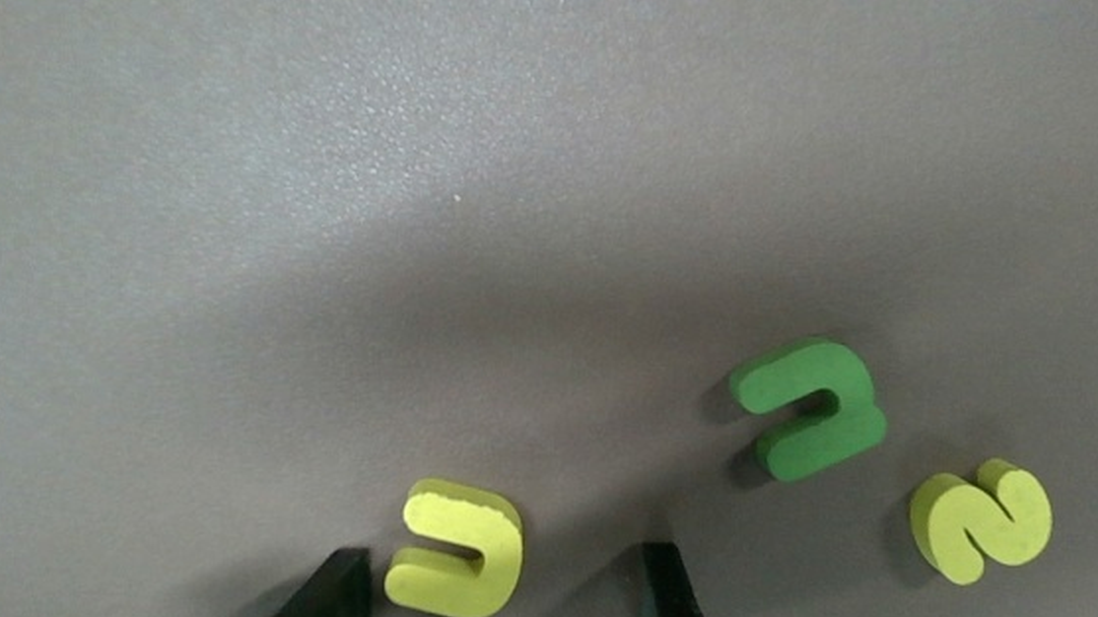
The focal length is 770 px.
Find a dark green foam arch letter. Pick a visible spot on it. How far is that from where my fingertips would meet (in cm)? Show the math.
Where the fingertips would meet: at (500, 579), depth ≈ 16.4 cm
Dark green foam arch letter: at (815, 365), depth ≈ 14.3 cm
Forward = object depth - fingertip depth = 14.3 - 16.4 = -2.1 cm
Right of the fingertips ≈ 6.0 cm
Down from the fingertips ≈ -4.8 cm
Distance = sqrt(forward^2 + right^2 + down^2) = sqrt((-2.1)^2 + 6.0^2 + (-4.8)^2) = 8.0 cm
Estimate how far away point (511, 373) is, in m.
0.146
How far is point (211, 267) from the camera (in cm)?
14.2
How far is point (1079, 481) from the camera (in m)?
0.154
